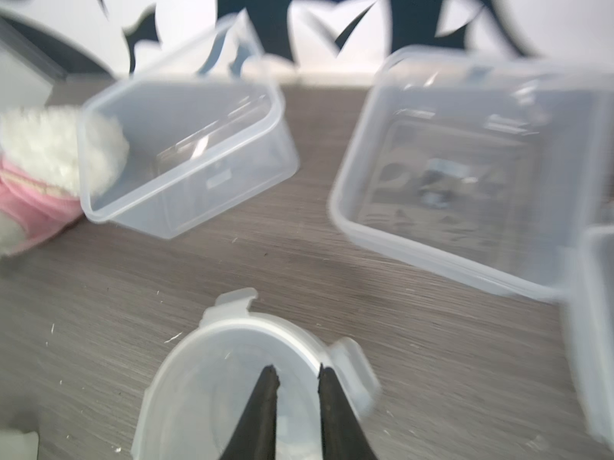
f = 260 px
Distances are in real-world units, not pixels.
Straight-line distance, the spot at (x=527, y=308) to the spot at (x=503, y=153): 0.14m.
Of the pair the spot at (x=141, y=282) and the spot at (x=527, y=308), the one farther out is the spot at (x=141, y=282).
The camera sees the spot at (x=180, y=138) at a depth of 0.37m.
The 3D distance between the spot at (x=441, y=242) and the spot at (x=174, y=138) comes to 0.37m.
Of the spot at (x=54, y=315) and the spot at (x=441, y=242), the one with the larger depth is the spot at (x=54, y=315).
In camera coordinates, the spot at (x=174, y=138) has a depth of 0.37m.
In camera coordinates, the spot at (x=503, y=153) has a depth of 0.26m.
